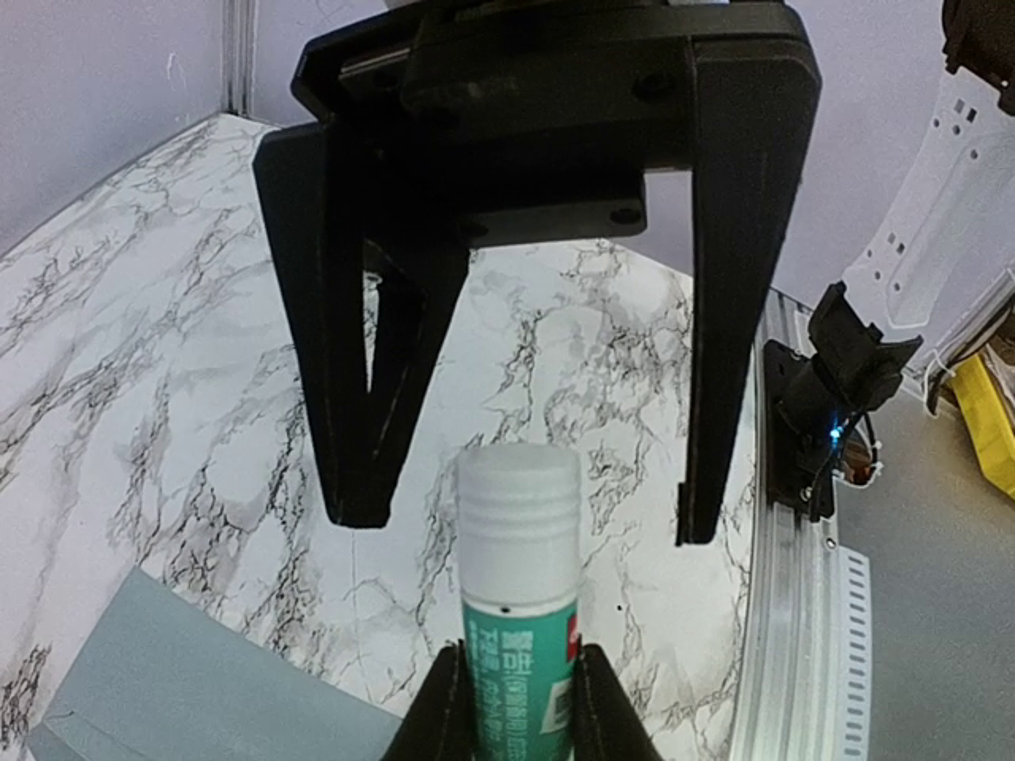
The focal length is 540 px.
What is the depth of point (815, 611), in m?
0.332
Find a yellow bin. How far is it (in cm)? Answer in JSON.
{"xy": [980, 403], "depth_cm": 51.7}
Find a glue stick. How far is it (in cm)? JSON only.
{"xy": [519, 563], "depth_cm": 7.4}
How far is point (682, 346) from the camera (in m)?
0.473
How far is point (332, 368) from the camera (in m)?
0.096
